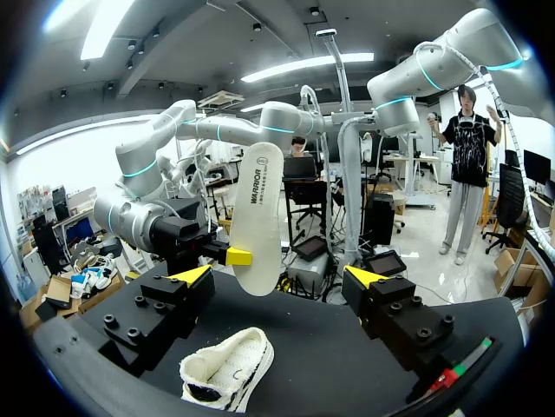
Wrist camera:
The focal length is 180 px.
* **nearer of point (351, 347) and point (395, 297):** point (395, 297)
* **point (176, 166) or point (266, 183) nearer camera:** point (266, 183)
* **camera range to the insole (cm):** 27.6
